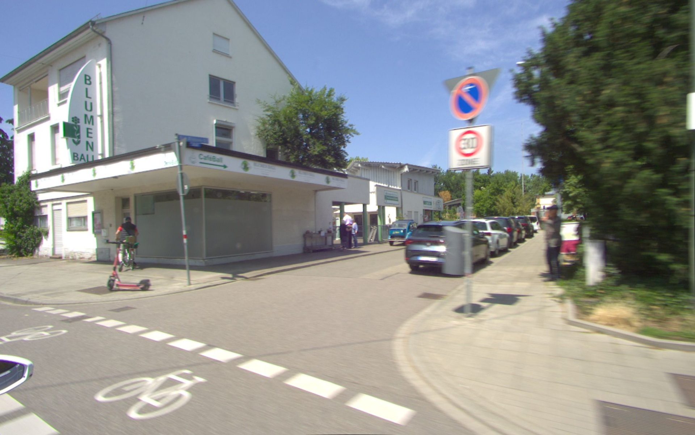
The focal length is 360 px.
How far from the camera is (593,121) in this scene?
17.7 ft

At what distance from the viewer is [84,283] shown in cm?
1001

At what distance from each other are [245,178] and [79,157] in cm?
798

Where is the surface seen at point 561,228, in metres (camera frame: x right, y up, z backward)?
(4.20, -0.09, -6.99)

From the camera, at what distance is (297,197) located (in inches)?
667

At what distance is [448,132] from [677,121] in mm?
2789

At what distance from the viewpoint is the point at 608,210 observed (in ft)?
19.1

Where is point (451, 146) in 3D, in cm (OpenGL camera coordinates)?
(159, 115, -547)

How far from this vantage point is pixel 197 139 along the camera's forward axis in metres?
9.52

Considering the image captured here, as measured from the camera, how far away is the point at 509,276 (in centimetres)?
879

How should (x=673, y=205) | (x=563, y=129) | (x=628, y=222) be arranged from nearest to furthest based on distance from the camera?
(x=673, y=205) < (x=628, y=222) < (x=563, y=129)

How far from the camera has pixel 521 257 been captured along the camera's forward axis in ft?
43.4

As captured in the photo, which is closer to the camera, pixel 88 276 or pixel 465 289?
pixel 465 289

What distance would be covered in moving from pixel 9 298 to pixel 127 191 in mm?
7405

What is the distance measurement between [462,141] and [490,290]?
127 inches

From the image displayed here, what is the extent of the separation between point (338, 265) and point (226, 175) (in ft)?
16.3

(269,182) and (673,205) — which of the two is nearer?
(673,205)

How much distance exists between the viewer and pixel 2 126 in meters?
35.9

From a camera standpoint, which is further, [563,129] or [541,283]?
[541,283]

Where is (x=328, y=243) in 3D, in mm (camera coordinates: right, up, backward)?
(-1072, -997, -19141)

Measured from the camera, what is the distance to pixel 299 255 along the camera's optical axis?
16.2 meters

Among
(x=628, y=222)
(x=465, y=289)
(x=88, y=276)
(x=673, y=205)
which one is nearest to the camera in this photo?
(x=673, y=205)

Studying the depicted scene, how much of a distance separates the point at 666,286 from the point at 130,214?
679 inches
